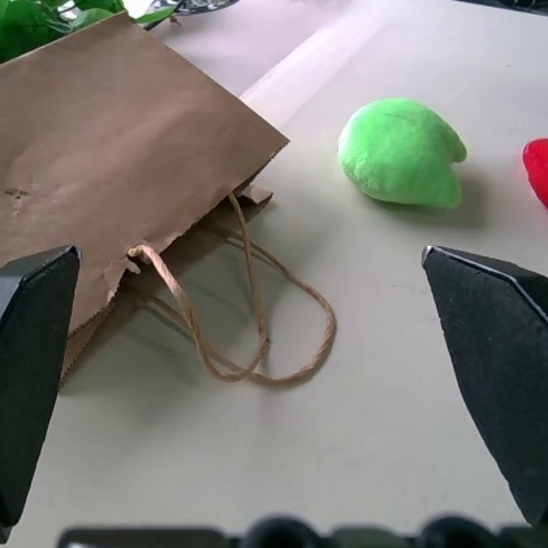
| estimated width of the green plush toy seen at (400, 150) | 8.8 cm |
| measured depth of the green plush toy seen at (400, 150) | 30.9 cm |
